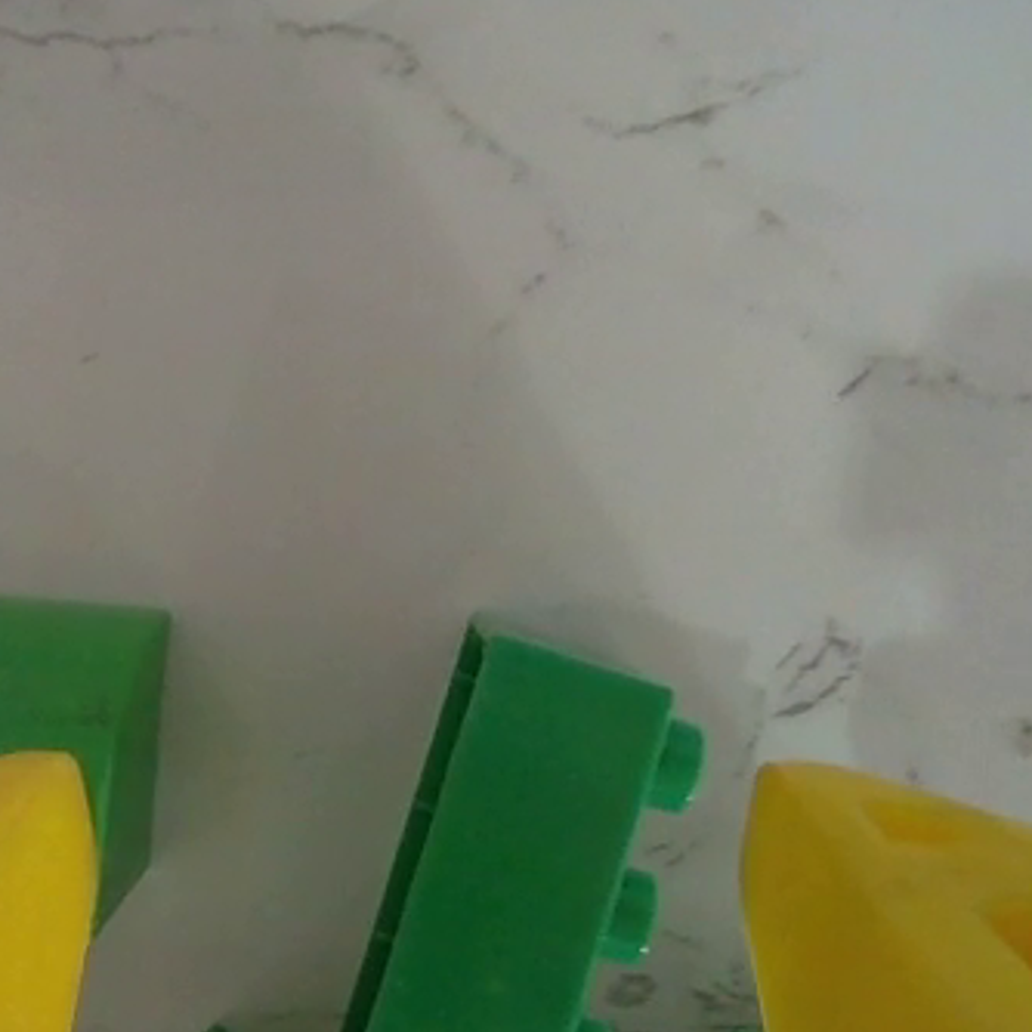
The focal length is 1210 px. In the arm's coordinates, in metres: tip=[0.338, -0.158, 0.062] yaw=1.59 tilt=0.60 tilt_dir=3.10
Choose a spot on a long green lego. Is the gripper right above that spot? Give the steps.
Long green lego: pixel (520, 931)
Going straight down, the gripper lands at: (406, 739)
Offset right in the picture ≈ 0.011 m
Offset up in the picture ≈ -0.015 m
Picture right, in the arm's axes = (cos(yaw), sin(yaw)) = (cos(1.59), sin(1.59)) = (-0.019, 1.000)
Picture up, in the arm's axes = (-sin(yaw), cos(yaw)) = (-1.000, -0.019)
Move = offset right × picture right + offset up × picture up = 0.011 × (-0.019, 1.000) + (-0.015) × (-1.000, -0.019) = (0.015, 0.011) m
Target = tip + move = (0.338, -0.158) + (0.015, 0.011) = (0.353, -0.147) m
Length of the move = √(0.015² + 0.011²) = 0.019 m
Lined up (within 0.02 m)? 0.019 < 0.02, so yes
